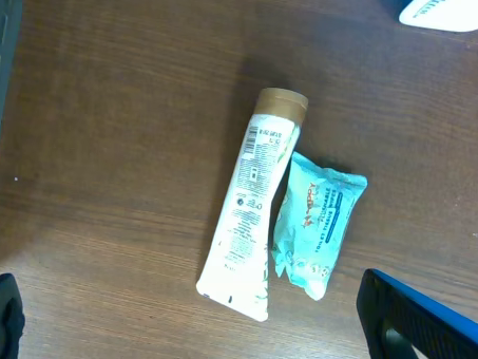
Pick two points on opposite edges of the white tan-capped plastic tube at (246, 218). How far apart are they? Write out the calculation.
Real size ≈ 21.1 cm
Endpoints: (230, 307), (272, 88)
Size in the image = √((272 - 230)² + (307 - 88)²) = 223 px
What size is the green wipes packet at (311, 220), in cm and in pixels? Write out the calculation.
Real size ≈ 11.4 cm
Endpoints: (290, 281), (330, 169)
Size in the image = √((330 - 290)² + (281 - 169)²) = 119 px
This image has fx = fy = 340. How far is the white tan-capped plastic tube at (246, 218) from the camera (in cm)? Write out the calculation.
Depth = focal length · real size / size in the image = 340 · 21.1 / 223 = 32.2 cm
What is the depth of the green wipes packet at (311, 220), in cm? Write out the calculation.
Depth = focal length · real size / size in the image = 340 · 11.4 / 119 = 32.6 cm
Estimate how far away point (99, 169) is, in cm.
35.4
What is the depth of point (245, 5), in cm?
36.0
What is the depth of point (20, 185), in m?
0.352
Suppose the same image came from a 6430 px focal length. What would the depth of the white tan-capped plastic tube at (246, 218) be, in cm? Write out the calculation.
Depth = focal length · real size / size in the image = 6430 · 21.1 / 223 = 608.4 cm
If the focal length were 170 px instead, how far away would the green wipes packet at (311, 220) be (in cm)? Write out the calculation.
Depth = focal length · real size / size in the image = 170 · 11.4 / 119 = 16.3 cm
